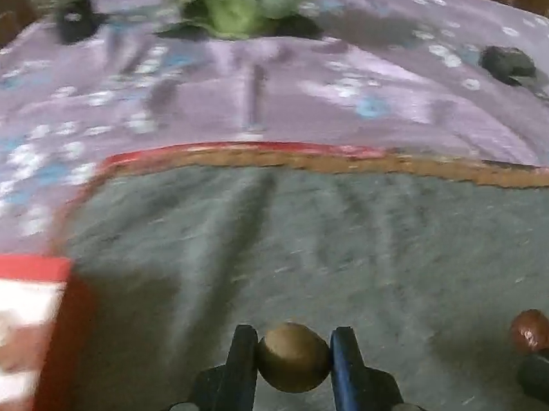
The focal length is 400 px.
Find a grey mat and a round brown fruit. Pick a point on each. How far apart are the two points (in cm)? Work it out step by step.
Grey mat: at (362, 244), depth ≈ 20.7 cm
Round brown fruit: at (294, 357), depth ≈ 10.7 cm
Gap across the image ≈ 4.8 cm
Depth gap = 20.7 - 10.7 = 10.0 cm
Total distance = sqrt(gap across the image^2 + depth gap^2) = sqrt(4.8^2 + 10.0^2) = 11.1 cm
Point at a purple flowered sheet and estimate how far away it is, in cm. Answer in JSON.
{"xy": [394, 83], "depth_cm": 28.6}
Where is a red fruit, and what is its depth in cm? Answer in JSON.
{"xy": [535, 331], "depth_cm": 11.6}
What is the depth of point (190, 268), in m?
0.19
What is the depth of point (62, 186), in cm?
24.0
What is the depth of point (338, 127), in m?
0.27
